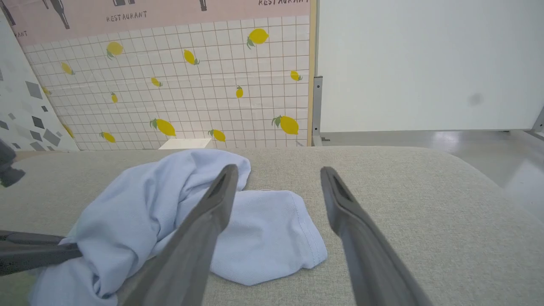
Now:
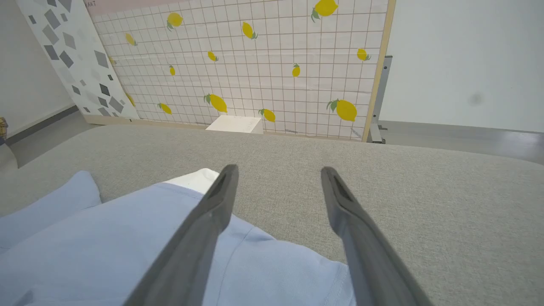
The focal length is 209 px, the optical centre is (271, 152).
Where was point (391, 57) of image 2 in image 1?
[321, 77]
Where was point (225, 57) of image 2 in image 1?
[170, 82]
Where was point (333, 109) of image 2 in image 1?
[277, 124]
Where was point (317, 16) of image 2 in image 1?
[252, 44]
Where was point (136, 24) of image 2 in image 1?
[73, 53]
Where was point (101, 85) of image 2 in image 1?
[33, 117]
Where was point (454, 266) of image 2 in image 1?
hidden
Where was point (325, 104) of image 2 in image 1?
[270, 121]
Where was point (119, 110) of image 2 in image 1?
[55, 143]
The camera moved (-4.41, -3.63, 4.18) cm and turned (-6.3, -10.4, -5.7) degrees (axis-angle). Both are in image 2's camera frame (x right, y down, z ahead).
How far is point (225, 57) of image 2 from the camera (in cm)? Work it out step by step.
In image 1: (170, 82)
Lens distortion: small
With the camera's turn undone = (170, 82) rotated by (6.3, 10.4, 5.7) degrees = (218, 53)
Disparity in x = 218 − 225 = -7 px, too small to triangulate
Estimated depth ≈ 87.3 cm
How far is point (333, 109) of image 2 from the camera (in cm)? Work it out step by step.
In image 1: (277, 124)
Lens distortion: small
With the camera's turn undone = (277, 124) rotated by (6.3, 10.4, 5.7) degrees = (320, 102)
Disparity in x = 320 − 333 = -13 px
Pixels from centre = 320 − 271 = 49 px
Depth = (focal length × move right − pixels from centre × move ahead) / disparity = (209 × (-4.41) − 49 × 4.18) / (-13) = (-921.69 − 204.82) / (-13) = -1126.51 / (-13) = 86.7 cm
